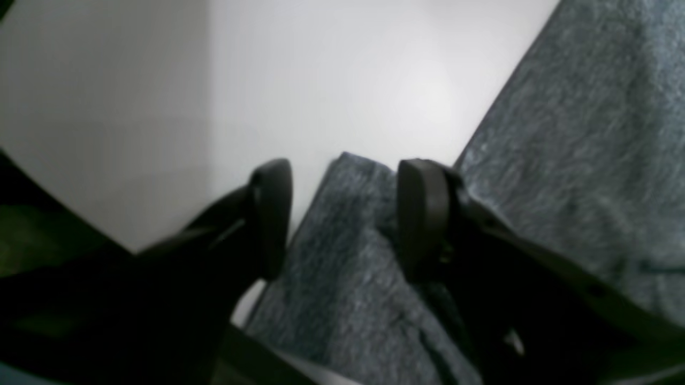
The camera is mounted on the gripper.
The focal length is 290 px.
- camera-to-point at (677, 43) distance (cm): 16.0
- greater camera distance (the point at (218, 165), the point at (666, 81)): point at (666, 81)
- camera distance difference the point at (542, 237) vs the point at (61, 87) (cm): 2.8
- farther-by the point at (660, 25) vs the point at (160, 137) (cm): 3.1
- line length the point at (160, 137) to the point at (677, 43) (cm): 27.9
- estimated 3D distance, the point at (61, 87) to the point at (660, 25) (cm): 30.3
